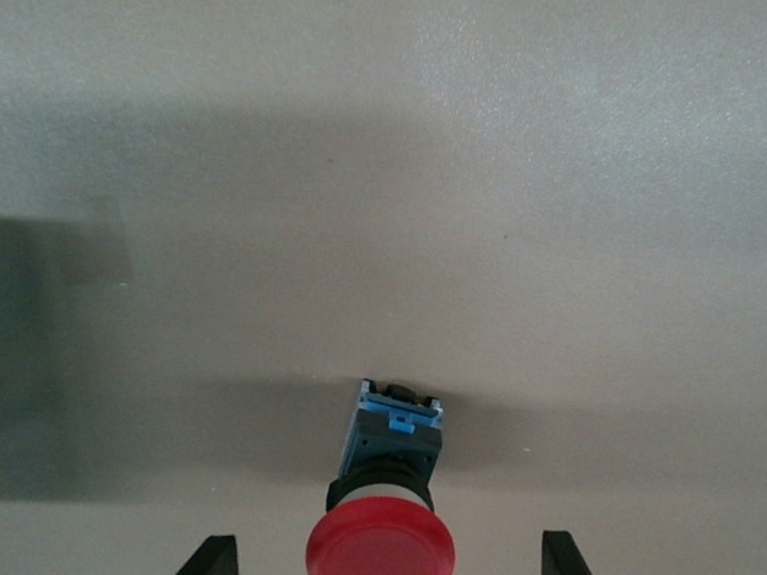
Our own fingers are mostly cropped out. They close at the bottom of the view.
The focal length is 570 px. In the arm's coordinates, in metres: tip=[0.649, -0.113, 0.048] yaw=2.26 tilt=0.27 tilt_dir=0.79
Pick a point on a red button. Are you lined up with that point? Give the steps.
Red button: at (381, 562)
Going straight down, the gripper lands at: (391, 550)
Offset right in the image ~ -0.001 m
Offset up in the image ~ 0.014 m (as if seen from straight overhead; perspective puts the point's pixel below the landing spot)
Image right, in the arm's axes = (cos(yaw), sin(yaw)) = (cos(2.26), sin(2.26)) = (-0.636, 0.772)
Image up, in the arm's axes = (-sin(yaw), cos(yaw)) = (-0.772, -0.636)
Move = offset right * image right + offset up * image up = -0.001 * (-0.636, 0.772) + 0.014 * (-0.772, -0.636) = (-0.010, -0.010) m
Goal = tip + move = (0.649, -0.113) + (-0.010, -0.010) = (0.639, -0.123) m
Length of the move = sqrt((-0.010)**2 + (-0.010)**2) = 0.014 m
Lined up (within 0.02 m)? 0.014 < 0.02, so yes
